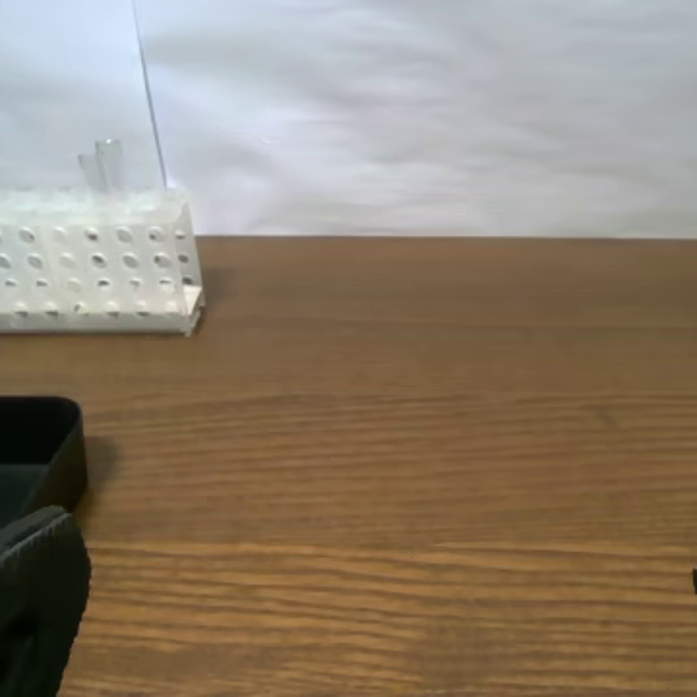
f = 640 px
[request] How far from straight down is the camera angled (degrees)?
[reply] about 57 deg
